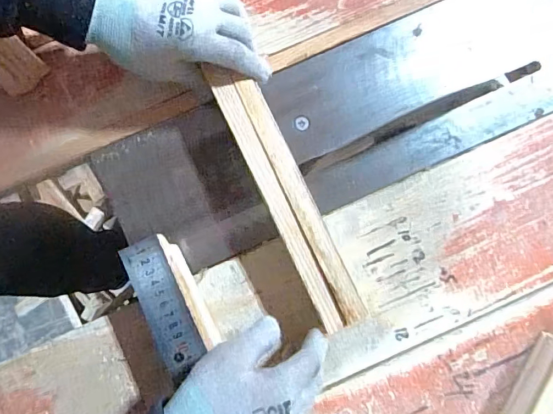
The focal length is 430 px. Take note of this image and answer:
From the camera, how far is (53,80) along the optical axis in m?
0.44

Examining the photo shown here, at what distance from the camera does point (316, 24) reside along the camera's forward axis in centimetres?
45.0

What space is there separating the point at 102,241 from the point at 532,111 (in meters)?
0.47

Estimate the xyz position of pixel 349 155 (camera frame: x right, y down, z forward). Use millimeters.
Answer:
(74, -52, 438)

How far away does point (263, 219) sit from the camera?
1.412 ft

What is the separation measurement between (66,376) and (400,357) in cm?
31.8

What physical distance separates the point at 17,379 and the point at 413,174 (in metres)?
0.43

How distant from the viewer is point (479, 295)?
1.382 ft

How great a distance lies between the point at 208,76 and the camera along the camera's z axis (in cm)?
39.2

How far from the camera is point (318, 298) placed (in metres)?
0.38

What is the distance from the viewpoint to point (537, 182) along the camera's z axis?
1.431ft

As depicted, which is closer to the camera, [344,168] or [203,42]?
[203,42]

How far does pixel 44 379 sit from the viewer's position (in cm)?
41.2

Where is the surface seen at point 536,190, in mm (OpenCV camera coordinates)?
(261, -17, 435)

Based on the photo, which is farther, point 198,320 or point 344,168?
point 344,168

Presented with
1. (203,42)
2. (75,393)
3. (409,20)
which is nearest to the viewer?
(203,42)

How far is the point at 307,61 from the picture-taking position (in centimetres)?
44.5

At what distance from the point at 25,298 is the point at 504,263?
1.592 ft

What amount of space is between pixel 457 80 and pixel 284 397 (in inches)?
13.87

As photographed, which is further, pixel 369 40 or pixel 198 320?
pixel 369 40

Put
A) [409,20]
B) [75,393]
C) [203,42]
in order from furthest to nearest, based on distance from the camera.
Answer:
[409,20]
[75,393]
[203,42]

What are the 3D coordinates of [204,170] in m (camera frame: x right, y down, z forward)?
(-0.072, -0.037, 0.434)

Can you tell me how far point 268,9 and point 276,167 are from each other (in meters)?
0.18
